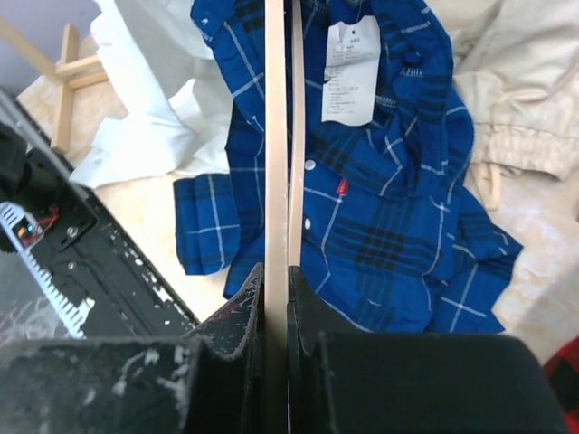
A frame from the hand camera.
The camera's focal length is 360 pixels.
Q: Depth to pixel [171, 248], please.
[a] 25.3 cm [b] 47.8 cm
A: b
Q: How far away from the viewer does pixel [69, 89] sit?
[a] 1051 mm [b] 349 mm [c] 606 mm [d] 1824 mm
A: c
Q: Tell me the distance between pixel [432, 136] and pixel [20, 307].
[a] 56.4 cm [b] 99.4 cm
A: a
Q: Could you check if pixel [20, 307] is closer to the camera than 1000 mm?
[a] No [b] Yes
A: b
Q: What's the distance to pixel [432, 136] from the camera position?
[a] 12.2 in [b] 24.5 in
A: a
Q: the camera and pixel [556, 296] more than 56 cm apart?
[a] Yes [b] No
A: b
